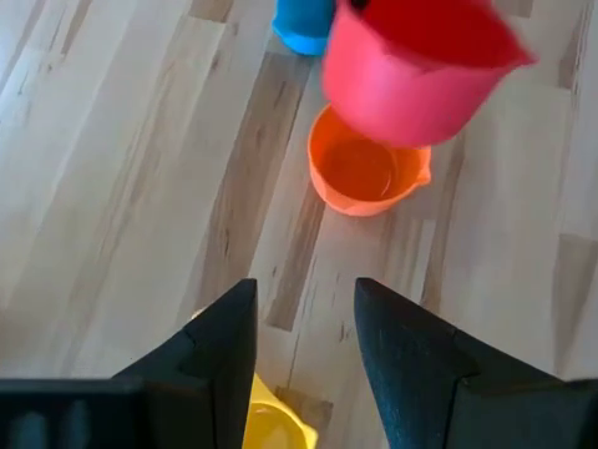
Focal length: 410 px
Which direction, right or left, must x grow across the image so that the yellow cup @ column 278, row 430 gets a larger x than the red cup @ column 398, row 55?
left
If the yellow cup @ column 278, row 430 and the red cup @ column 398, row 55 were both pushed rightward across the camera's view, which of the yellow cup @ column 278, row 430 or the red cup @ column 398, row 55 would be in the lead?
the red cup
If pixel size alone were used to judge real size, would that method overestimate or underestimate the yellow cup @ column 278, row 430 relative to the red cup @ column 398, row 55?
underestimate
